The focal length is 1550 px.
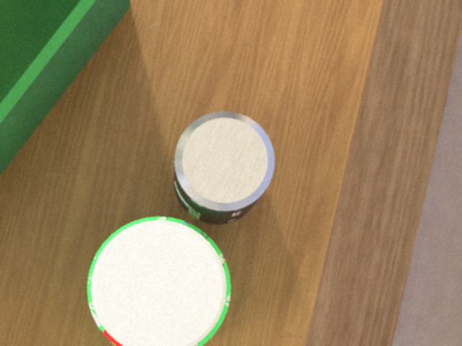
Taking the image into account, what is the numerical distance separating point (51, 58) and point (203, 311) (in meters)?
0.159

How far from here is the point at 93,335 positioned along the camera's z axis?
93.3cm

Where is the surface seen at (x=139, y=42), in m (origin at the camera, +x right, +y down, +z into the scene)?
(-0.056, -0.080, 0.950)

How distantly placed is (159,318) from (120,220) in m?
0.150

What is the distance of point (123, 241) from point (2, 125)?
0.095 metres

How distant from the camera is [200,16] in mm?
953

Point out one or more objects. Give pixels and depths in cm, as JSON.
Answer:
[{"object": "jar", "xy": [159, 285], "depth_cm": 80.3}]

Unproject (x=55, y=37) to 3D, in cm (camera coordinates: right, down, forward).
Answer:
(-9.4, -7.2, 82.7)

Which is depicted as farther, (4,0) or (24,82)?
(4,0)

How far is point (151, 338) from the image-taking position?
800 mm

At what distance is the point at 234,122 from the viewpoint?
32.00 inches

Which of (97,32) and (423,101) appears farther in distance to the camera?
(423,101)

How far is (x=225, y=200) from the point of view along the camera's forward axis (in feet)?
2.654

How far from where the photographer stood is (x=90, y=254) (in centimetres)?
93.7

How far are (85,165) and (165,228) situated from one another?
0.496 ft

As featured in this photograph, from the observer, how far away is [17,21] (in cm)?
94.5

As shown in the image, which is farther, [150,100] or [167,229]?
[150,100]

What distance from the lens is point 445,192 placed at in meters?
1.745
